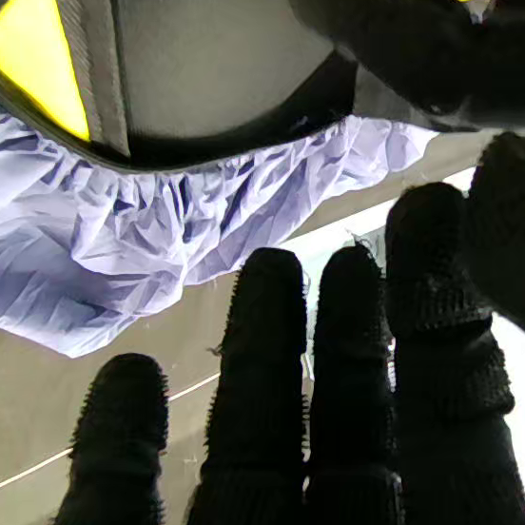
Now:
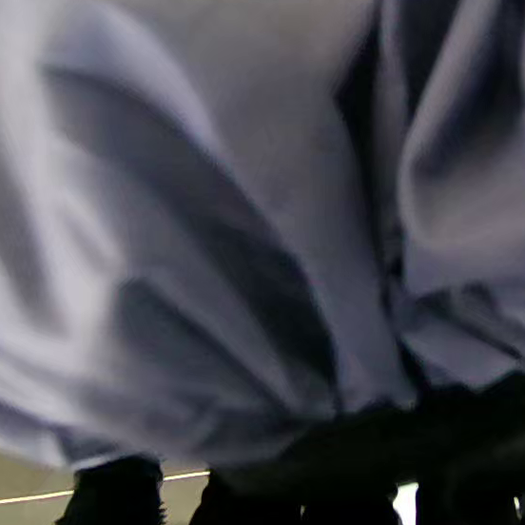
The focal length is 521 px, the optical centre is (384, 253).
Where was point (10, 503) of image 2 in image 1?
[2, 487]
